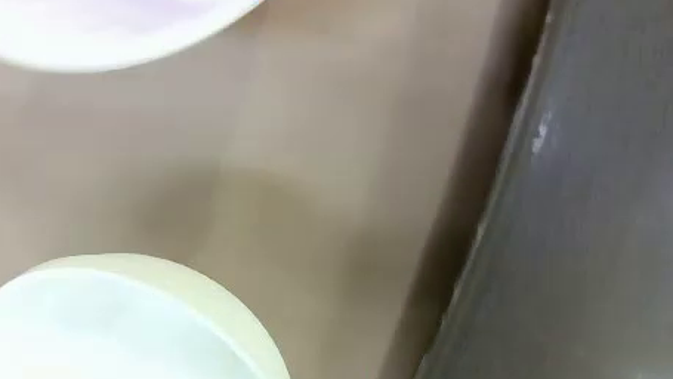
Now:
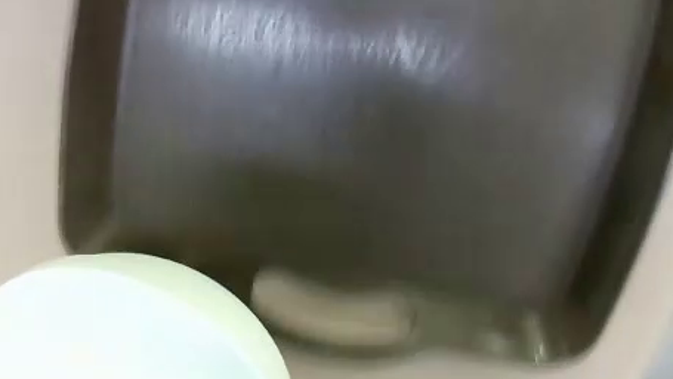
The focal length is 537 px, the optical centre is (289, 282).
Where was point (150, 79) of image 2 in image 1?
[488, 320]
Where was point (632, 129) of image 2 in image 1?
out of view
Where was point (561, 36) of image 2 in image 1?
out of view
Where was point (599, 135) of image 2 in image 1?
out of view
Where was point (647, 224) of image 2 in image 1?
out of view
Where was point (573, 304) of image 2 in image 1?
out of view
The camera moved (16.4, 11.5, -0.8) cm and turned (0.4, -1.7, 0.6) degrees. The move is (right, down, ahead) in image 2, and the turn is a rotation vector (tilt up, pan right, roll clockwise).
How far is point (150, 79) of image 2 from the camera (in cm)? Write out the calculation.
In image 1: (488, 320)
Lens distortion: too large to triangulate
Depth by eye ≈ 23.8 cm
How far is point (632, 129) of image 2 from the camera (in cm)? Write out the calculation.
In image 1: out of view, so can't triangulate
Depth by eye ≈ 22.5 cm
